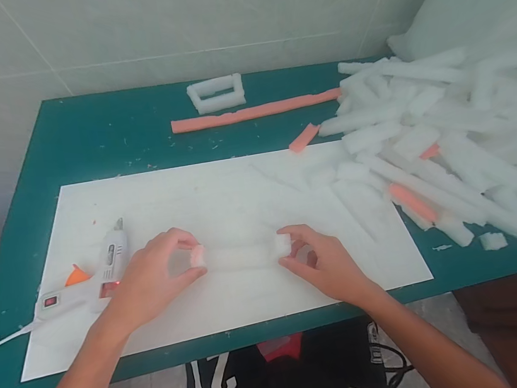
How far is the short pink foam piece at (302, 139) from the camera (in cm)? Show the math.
Endpoints: (318, 125), (293, 152)
Actual span ≈ 7.9 cm
Span in the image = √((318 - 293)² + (152 - 125)²) = 37 px
Focal length ≈ 240 px
Distance from the camera = focal length × actual span / span in the image = 240 × 7.9 / 37 = 51.2 cm
